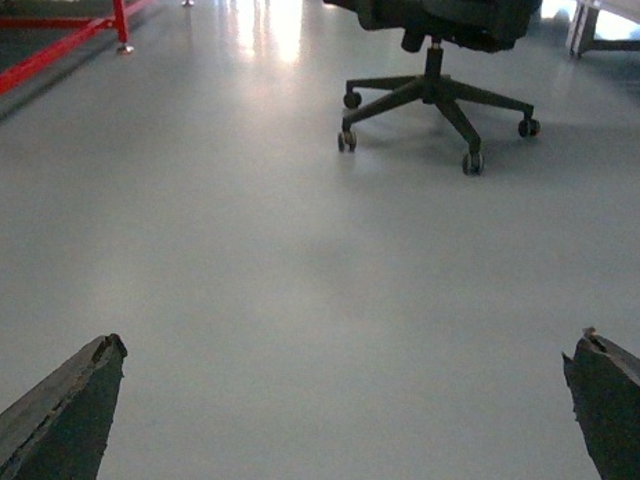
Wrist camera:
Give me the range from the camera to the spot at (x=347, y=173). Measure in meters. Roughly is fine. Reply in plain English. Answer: Approximately 1.5 m.
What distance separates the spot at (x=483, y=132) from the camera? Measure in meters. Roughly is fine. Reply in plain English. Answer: That's 1.8 m.
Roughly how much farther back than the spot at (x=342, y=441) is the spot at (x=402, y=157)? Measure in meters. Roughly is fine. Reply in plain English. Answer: Around 0.8 m deeper.
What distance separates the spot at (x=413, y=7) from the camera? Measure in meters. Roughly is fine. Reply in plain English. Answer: 1.4 m.
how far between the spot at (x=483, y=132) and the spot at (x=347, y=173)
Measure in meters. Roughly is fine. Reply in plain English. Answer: About 0.6 m apart.
